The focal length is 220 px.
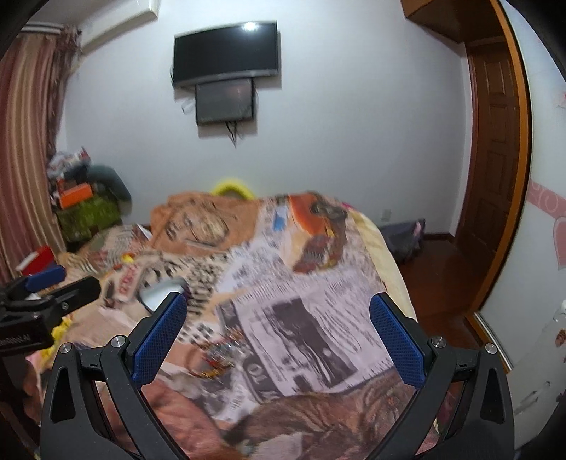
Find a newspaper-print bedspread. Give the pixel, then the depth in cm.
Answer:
(318, 318), 32.7 cm

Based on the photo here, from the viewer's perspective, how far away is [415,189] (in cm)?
153.2

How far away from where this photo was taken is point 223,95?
119.1cm

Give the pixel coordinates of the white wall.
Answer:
(354, 142)

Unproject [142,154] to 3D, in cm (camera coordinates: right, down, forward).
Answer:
(-104.8, -63.0, 140.2)

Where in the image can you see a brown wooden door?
[495, 159]

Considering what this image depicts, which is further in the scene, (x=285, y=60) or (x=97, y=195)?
(x=97, y=195)

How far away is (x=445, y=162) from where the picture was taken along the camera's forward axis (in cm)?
140.6

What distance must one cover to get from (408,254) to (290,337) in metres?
1.511

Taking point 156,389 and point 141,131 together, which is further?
point 141,131

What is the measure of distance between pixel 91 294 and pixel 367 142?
5.457 ft

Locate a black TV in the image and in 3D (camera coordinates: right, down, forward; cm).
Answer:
(225, 53), at (-33.0, -119.9, 105.5)

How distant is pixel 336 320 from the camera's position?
326 mm

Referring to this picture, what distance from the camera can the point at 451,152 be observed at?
4.449 feet

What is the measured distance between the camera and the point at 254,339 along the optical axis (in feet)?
0.903

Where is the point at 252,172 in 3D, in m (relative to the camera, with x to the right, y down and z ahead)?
(-0.167, -0.435, 1.501)

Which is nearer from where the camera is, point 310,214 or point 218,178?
point 310,214

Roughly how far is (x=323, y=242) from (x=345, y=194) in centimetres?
105.5

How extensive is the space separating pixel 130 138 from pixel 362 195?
1892 mm

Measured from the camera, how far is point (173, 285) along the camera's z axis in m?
0.395

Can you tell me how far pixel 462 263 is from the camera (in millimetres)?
1397
